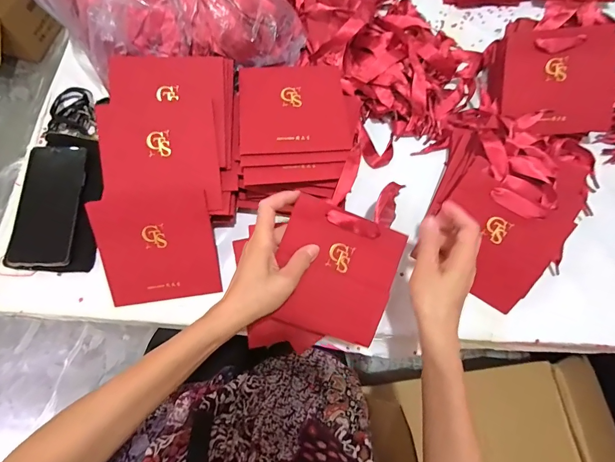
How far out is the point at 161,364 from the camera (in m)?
0.327

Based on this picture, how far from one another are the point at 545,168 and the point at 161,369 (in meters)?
0.495

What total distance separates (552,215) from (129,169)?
51.8 cm

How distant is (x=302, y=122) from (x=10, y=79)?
5.823 feet

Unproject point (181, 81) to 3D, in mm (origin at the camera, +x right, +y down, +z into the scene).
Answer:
(-158, -188, 427)

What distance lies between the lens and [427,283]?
360 millimetres

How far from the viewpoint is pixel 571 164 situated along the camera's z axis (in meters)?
0.451

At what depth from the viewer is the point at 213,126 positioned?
0.428 meters

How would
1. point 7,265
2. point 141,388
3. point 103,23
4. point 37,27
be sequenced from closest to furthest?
1. point 141,388
2. point 103,23
3. point 7,265
4. point 37,27

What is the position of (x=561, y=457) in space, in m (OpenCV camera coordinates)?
(0.430, 0.381, 0.613)

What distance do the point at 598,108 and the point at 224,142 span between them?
52.7cm

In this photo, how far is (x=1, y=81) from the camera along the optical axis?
1470 millimetres

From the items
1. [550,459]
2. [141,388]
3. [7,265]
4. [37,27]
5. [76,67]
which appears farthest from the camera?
[37,27]

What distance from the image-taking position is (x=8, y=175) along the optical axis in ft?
1.612

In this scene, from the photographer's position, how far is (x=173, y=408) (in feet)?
1.614

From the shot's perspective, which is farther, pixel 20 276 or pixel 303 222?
pixel 20 276

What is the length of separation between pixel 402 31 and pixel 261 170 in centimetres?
33.7

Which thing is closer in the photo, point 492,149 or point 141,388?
point 141,388

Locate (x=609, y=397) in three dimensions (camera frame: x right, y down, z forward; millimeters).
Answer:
(646, 355, 770)

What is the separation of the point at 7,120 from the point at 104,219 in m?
1.532

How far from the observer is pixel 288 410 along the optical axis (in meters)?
0.488

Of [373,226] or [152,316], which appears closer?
[373,226]

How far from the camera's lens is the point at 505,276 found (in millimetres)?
453
